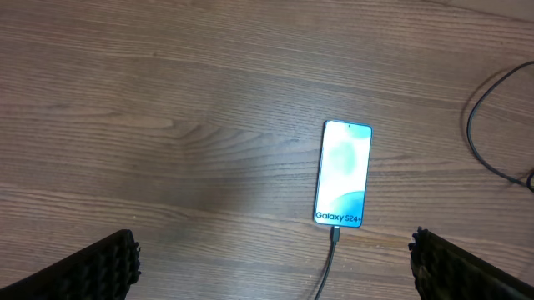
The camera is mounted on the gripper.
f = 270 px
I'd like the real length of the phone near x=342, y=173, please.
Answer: 15.8 centimeters
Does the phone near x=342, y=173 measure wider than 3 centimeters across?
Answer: yep
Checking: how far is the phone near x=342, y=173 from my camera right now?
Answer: 41.1 centimeters
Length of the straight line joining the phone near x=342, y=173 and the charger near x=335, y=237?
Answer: 9.8 centimeters
